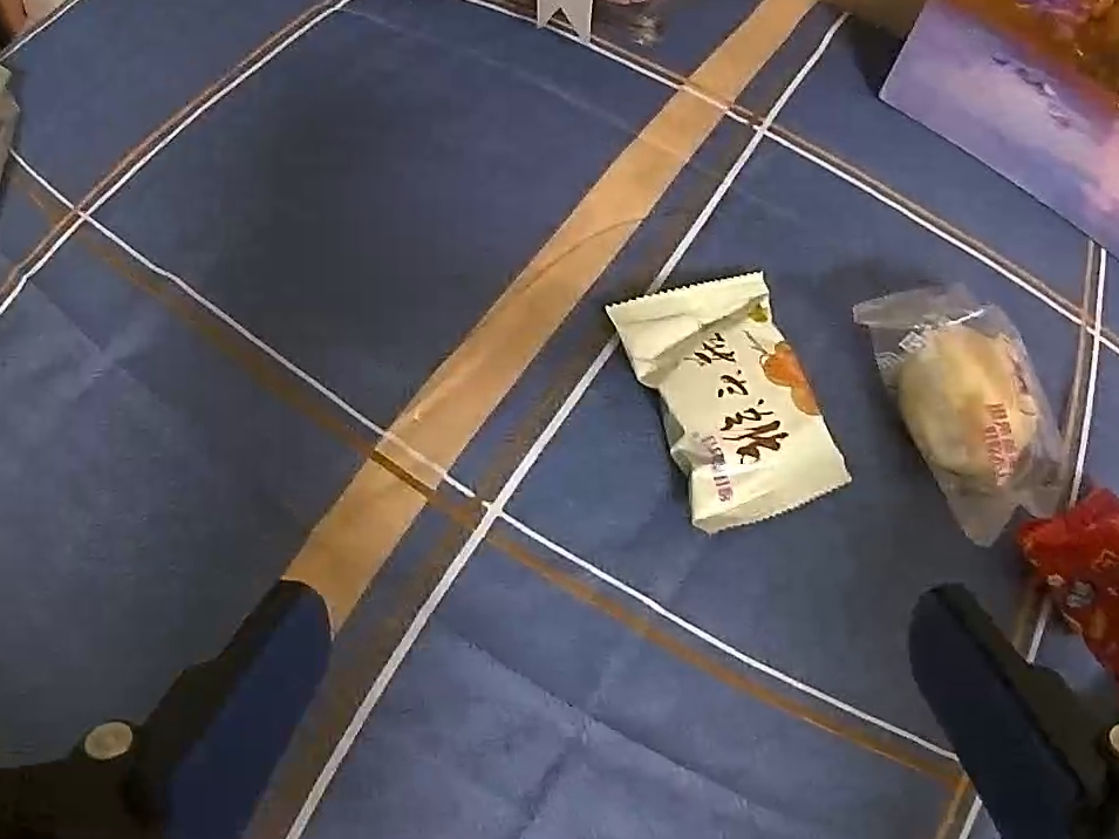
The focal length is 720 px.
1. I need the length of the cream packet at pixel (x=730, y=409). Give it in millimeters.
91
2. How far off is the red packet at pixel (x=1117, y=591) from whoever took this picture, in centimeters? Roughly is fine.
21
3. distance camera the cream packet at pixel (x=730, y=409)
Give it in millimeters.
238
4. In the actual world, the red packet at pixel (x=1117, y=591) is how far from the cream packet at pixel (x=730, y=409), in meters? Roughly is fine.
0.16
